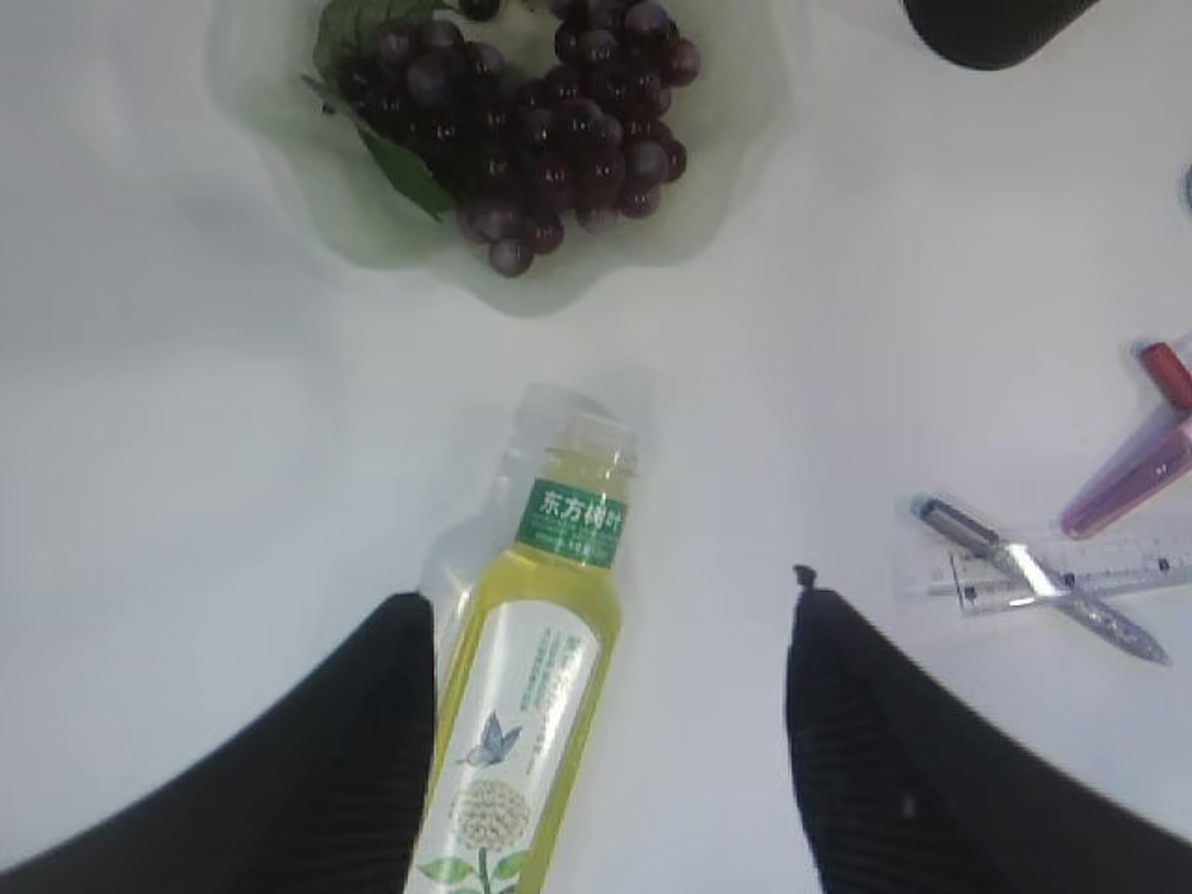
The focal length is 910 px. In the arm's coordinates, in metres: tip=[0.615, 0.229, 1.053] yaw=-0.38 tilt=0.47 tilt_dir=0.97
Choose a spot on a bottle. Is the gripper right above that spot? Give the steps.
Bottle: at (541, 628)
Where the gripper would land: (538, 552)
Gap right in the image: about 0.001 m
Gap up in the image: about -0.027 m
Image right, in the arm's axes = (cos(yaw), sin(yaw)) = (cos(-0.38), sin(-0.38)) = (0.929, -0.371)
Image up, in the arm's axes = (-sin(yaw), cos(yaw)) = (0.371, 0.929)
Move = gap right * image right + gap up * image up = 0.001 * (0.929, -0.371) + (-0.027) * (0.371, 0.929) = (-0.009, -0.025) m
New position = tip + move = (0.615, 0.229) + (-0.009, -0.025) = (0.606, 0.204) m
Distance to move = sqrt((-0.009)^2 + (-0.025)^2) = 0.027 m
Lined up (within 0.02 m)? 0.027 >= 0.02, so no
